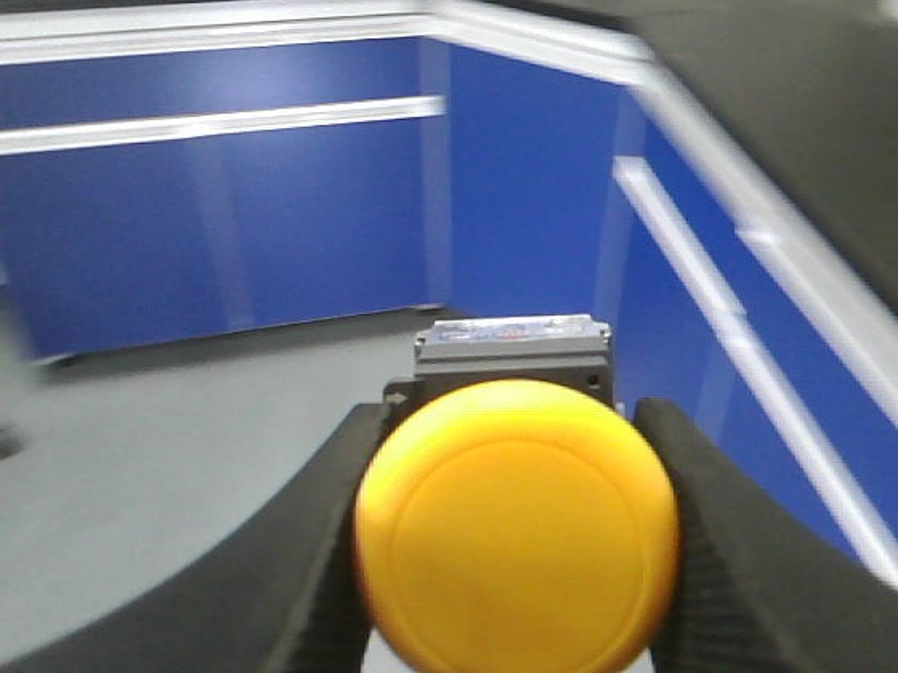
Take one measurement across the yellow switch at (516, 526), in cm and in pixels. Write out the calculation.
Physical size ≈ 3.5 cm
Endpoints: (355, 526), (679, 526)
Apparent size = 679 - 355 = 324 px
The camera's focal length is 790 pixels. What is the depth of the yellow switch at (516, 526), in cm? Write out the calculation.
Depth = focal length × physical size / apparent size = 790 × 3.5 / 324 = 8.5 cm
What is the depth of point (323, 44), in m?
1.20
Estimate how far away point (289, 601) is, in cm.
7.0
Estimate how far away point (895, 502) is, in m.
0.63
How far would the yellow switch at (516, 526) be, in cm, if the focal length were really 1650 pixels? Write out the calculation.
Depth = focal length × physical size / apparent size = 1650 × 3.5 / 324 = 17.8 cm
